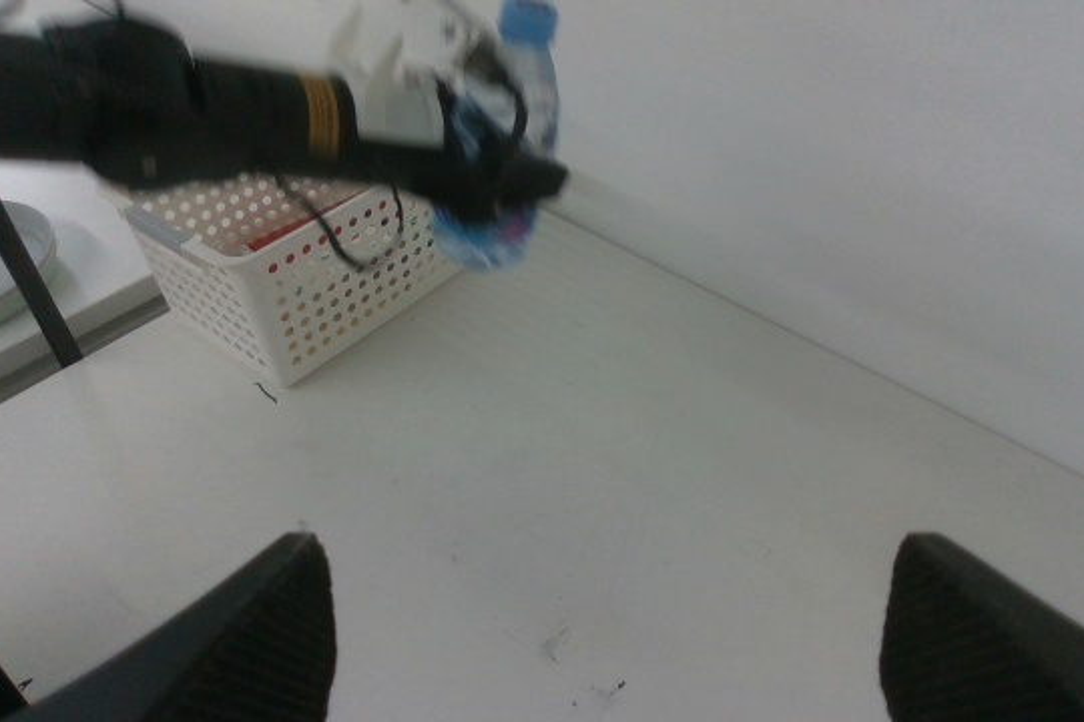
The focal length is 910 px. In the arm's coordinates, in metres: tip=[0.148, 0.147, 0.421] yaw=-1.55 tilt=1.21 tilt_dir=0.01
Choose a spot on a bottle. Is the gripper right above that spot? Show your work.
Bottle: at (504, 121)
Going straight down, the gripper lands: below the image
Gap right in the image ~ -0.035 m
Gap up in the image ~ 0.375 m
Image right, in the arm's axes = (cos(yaw), sin(yaw)) = (cos(-1.55), sin(-1.55)) = (0.021, -1.000)
Image up, in the arm's axes = (-sin(yaw), cos(yaw)) = (1.000, 0.021)
Move = gap right * image right + gap up * image up = -0.035 * (0.021, -1.000) + 0.375 * (1.000, 0.021) = (0.374, 0.043) m
Target = tip + move = (0.148, 0.147) + (0.374, 0.043) = (0.522, 0.190) m
Distance to move = sqrt(0.374**2 + 0.043**2) = 0.376 m
Lined up (within 0.02 m)? 0.376 >= 0.02, so no
